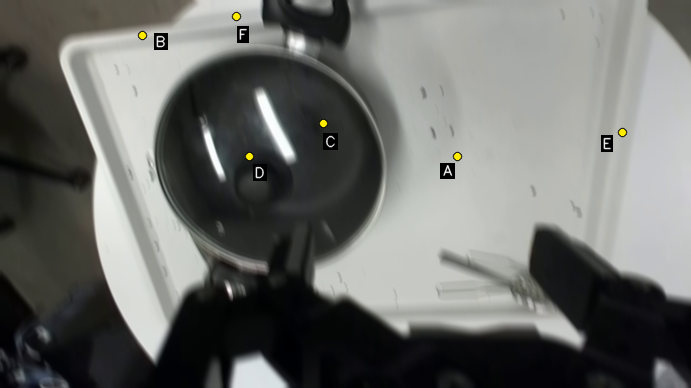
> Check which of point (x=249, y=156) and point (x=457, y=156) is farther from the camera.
Point (x=457, y=156).
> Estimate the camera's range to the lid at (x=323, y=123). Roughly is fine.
483 millimeters.
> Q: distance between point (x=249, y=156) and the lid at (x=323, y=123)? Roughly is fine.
129 millimeters.
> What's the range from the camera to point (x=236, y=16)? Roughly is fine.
447 millimeters.
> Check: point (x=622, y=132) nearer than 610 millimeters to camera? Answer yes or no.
Yes.
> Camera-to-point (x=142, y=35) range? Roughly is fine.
452 millimeters.
